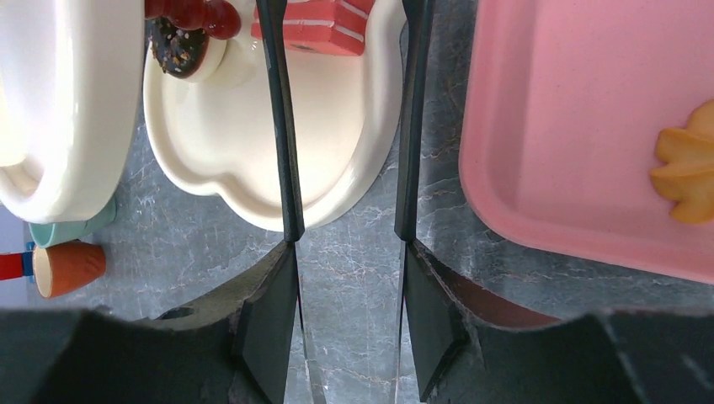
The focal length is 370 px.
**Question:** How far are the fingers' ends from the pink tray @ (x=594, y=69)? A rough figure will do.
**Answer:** 12 cm

